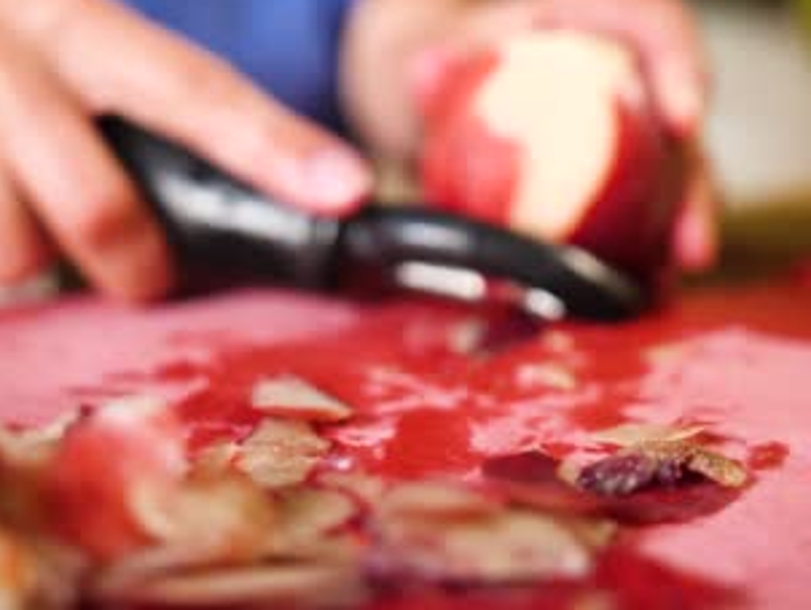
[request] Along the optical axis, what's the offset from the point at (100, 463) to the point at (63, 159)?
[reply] Compared with the point at (100, 463), the point at (63, 159) is farther from the lens by 6.0 inches.
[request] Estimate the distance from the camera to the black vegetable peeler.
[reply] The camera is separated from the black vegetable peeler by 22.4 inches.
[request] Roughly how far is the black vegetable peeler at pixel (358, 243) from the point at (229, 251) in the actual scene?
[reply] Measured point to point, the black vegetable peeler at pixel (358, 243) and the point at (229, 251) are 1.4 inches apart.
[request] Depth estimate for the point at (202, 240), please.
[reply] Measured from the camera, the point at (202, 240) is 22.5 inches away.
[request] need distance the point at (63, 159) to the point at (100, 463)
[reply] The vector from the point at (63, 159) to the point at (100, 463) has a length of 6.7 inches.
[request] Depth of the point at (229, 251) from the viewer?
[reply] The point at (229, 251) lies at roughly 22.5 inches from the camera.
